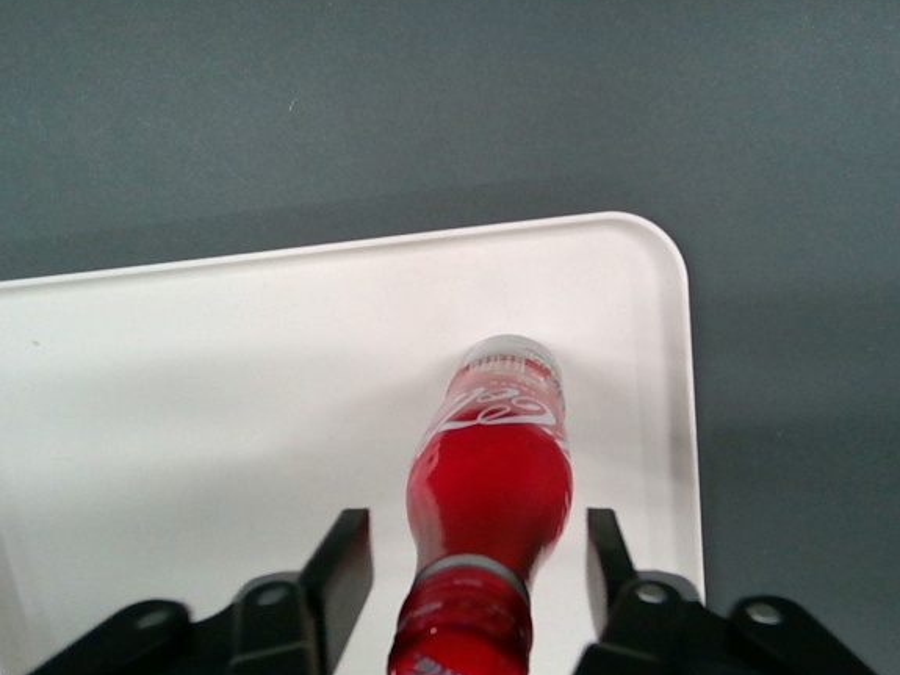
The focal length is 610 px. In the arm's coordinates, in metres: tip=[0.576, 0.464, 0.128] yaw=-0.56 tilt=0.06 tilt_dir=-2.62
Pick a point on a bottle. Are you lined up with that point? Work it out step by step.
Bottle: at (489, 484)
Spot straight below the gripper: (470, 536)
Offset right in the picture ≈ 0.005 m
Offset up in the picture ≈ 0.011 m
Picture right, in the arm's axes = (cos(yaw), sin(yaw)) = (cos(-0.56), sin(-0.56)) = (0.847, -0.531)
Picture up, in the arm's axes = (-sin(yaw), cos(yaw)) = (0.531, 0.847)
Move = offset right × picture right + offset up × picture up = 0.005 × (0.847, -0.531) + 0.011 × (0.531, 0.847) = (0.010, 0.007) m
Target = tip + move = (0.576, 0.464) + (0.010, 0.007) = (0.586, 0.471) m
Distance to move = √(0.010² + 0.007²) = 0.012 m
Lined up (within 0.02 m)? 0.012 < 0.02, so yes
